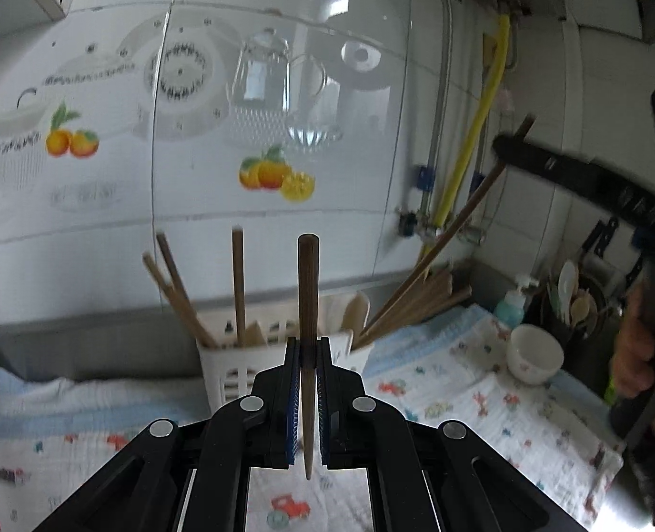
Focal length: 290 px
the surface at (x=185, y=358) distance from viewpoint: 34.0 centimeters
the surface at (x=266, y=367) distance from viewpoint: 26.0 centimeters
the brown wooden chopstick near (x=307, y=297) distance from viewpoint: 10.6 centimeters
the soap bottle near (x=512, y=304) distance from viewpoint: 50.8 centimeters
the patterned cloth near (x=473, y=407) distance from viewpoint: 37.3 centimeters
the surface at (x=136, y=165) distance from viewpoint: 24.5 centimeters
